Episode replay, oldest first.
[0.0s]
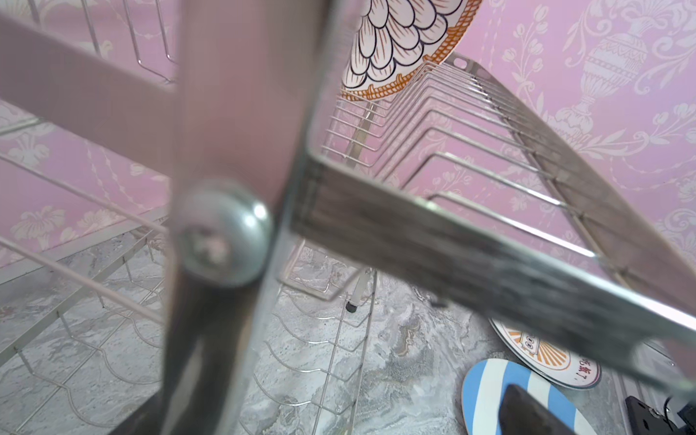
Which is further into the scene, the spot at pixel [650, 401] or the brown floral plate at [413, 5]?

the spot at pixel [650, 401]

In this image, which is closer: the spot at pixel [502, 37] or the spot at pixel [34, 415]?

the spot at pixel [34, 415]

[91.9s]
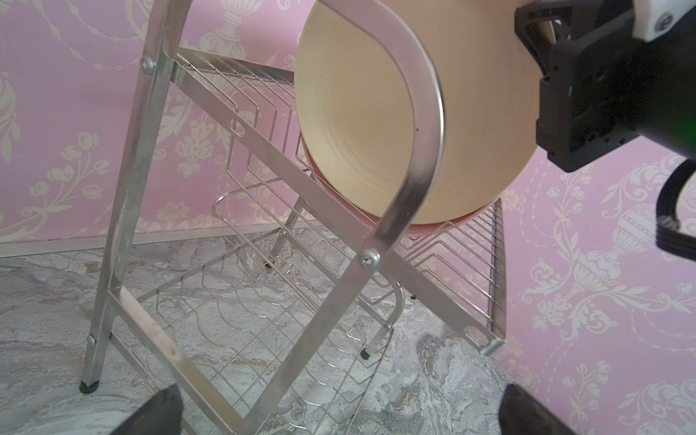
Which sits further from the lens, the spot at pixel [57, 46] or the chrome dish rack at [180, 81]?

the spot at pixel [57, 46]

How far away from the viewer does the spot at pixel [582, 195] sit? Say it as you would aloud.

seven hundred twelve millimetres

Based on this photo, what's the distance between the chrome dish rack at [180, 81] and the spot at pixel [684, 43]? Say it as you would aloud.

two hundred thirty-five millimetres

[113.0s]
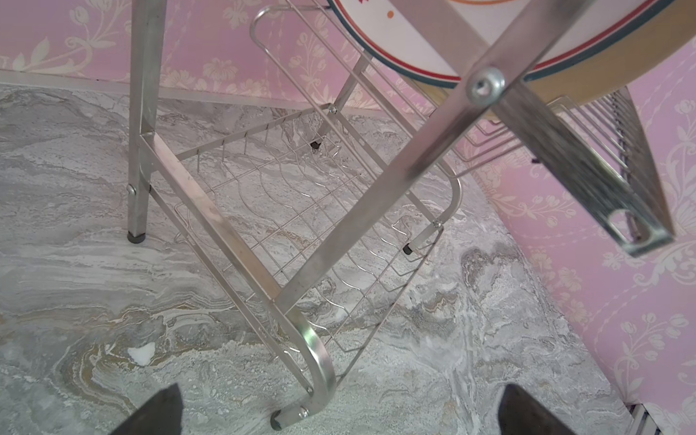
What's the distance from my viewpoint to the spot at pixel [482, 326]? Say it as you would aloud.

five hundred forty-six millimetres

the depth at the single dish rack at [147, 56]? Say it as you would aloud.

one hundred ninety-three millimetres

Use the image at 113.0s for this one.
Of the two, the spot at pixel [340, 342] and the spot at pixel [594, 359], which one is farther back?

the spot at pixel [594, 359]

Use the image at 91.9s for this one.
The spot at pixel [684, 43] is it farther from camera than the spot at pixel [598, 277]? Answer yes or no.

no

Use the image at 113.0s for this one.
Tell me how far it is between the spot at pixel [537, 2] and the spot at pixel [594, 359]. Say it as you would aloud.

eight hundred sixty-one millimetres

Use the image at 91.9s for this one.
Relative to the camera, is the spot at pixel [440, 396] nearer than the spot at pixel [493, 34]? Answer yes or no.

no

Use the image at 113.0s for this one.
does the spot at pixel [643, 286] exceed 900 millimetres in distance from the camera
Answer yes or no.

no

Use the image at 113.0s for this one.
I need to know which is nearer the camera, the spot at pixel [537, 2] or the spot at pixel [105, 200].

the spot at pixel [537, 2]

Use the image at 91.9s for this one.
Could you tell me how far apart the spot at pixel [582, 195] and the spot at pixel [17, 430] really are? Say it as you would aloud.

nine hundred thirty millimetres

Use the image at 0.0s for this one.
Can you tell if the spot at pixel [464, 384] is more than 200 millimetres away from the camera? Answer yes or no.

yes

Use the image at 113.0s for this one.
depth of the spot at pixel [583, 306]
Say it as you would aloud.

seven hundred twenty-two millimetres

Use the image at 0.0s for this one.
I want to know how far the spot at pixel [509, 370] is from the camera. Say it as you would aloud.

four hundred seventy-nine millimetres

